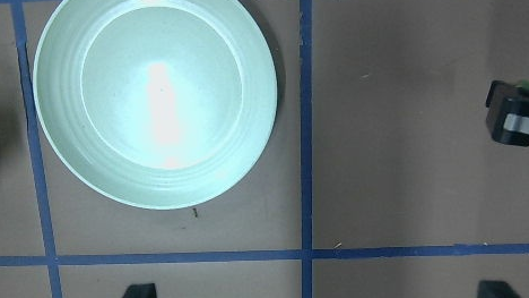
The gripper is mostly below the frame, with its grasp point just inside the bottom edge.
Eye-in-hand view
The plate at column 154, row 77 lies to the gripper's left.
The approach-axis offset between the TCP and the plate is 29.7 cm.
